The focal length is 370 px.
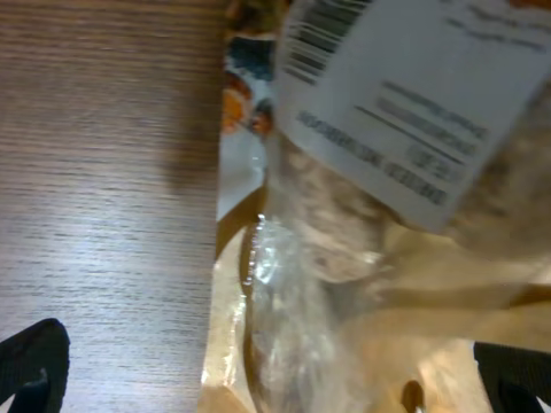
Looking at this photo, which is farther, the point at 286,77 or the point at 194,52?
the point at 194,52

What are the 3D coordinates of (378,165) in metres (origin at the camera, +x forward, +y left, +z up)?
(0.064, -0.018, 0.007)

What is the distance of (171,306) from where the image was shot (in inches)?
5.96

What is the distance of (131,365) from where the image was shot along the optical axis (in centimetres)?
17.4

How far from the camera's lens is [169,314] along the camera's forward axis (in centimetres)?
15.4

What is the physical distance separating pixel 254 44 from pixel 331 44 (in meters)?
0.035

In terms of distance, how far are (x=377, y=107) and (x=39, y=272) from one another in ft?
0.471

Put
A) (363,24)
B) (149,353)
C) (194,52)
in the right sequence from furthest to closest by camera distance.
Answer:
(149,353)
(194,52)
(363,24)

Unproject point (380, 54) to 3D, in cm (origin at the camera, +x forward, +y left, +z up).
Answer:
(6.2, -1.8, 2.6)

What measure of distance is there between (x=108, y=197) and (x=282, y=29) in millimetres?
84

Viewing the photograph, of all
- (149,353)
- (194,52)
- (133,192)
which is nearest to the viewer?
(194,52)

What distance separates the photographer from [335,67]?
6.7 cm

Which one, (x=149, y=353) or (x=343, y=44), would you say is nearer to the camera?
(x=343, y=44)

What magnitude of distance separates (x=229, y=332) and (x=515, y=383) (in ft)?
0.316

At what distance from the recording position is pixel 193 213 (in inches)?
5.01

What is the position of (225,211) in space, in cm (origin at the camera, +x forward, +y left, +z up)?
(11.9, 1.6, -0.2)

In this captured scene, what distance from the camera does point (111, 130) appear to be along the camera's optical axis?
0.114 m

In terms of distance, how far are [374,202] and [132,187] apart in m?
0.086

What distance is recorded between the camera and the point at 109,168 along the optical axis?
0.121m

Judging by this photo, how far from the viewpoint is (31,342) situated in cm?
8.2

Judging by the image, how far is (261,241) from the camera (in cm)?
11.7

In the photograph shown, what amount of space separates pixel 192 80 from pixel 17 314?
0.429ft

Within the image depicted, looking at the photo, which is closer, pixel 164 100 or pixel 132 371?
pixel 164 100
